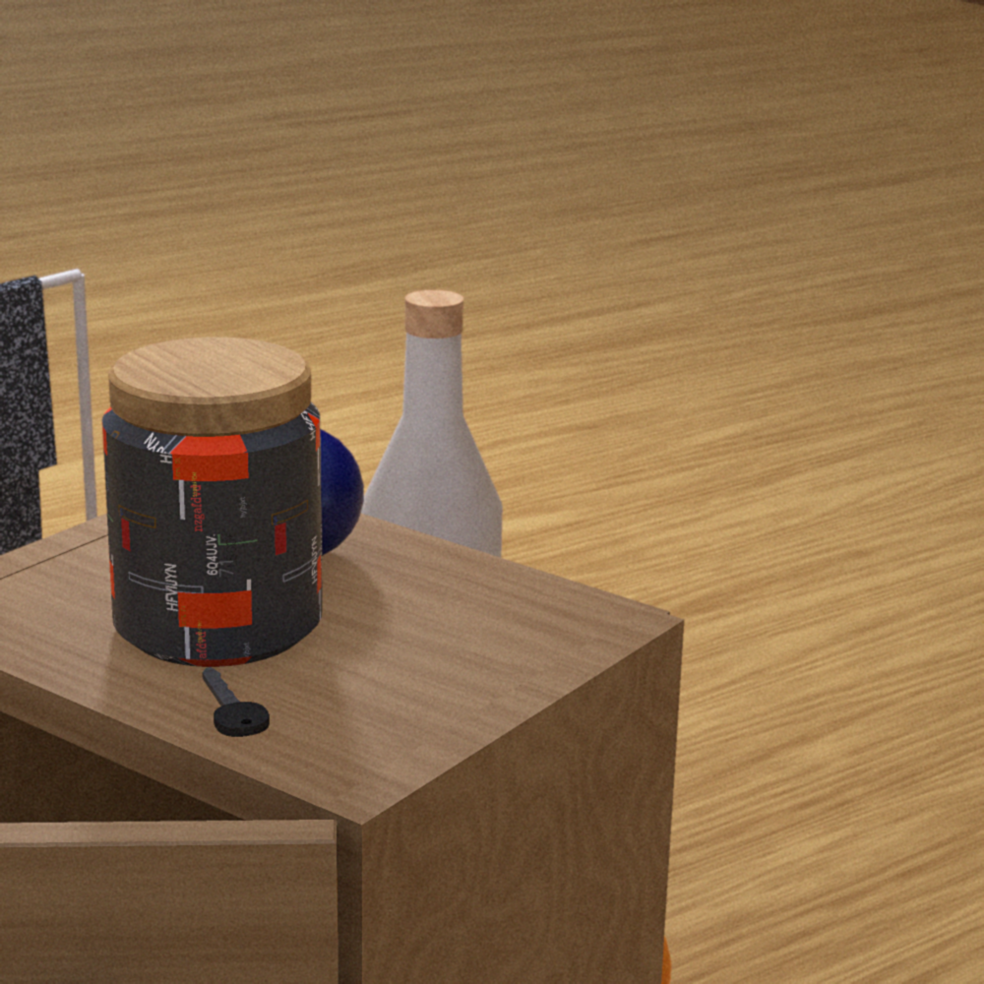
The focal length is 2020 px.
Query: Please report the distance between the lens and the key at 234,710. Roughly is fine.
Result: approximately 71 cm
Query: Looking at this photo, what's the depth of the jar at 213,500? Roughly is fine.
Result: approximately 72 cm
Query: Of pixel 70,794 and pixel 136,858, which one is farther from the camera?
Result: pixel 70,794
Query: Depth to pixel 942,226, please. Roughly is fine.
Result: approximately 243 cm
